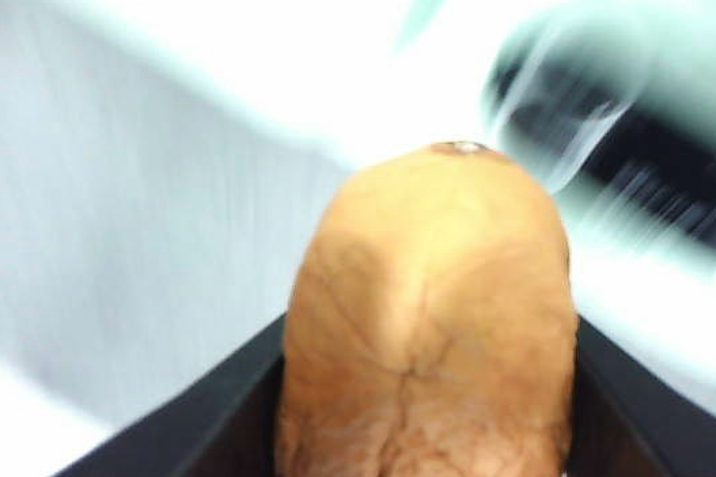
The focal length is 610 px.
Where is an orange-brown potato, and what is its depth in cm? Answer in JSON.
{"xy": [431, 325], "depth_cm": 8.2}
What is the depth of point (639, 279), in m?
0.211
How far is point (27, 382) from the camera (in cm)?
31.6
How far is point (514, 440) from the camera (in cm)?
8.3
